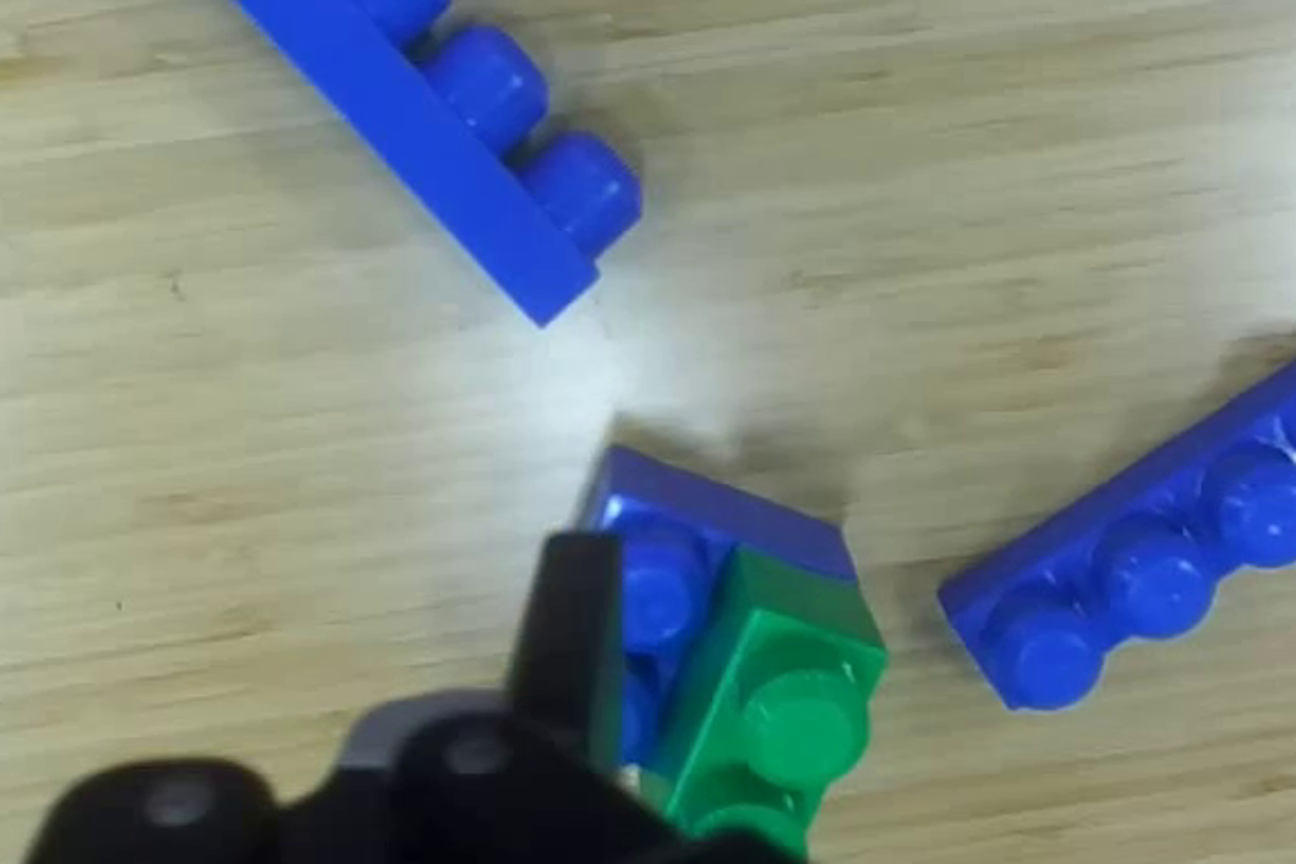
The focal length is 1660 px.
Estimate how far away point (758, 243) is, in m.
0.40
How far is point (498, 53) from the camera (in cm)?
36.7
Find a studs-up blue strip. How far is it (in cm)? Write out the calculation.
Location: (1195, 512)
Opposite edges: (1151, 453), (1232, 576)
Apparent size = sqrt((1232 - 1151)^2 + (576 - 453)^2) = 147 px
Actual size: about 3.6 cm
Distance = focal length * actual size / apparent size = 1660 * 3.6 / 147 = 40.7 cm
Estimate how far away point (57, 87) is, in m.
0.38
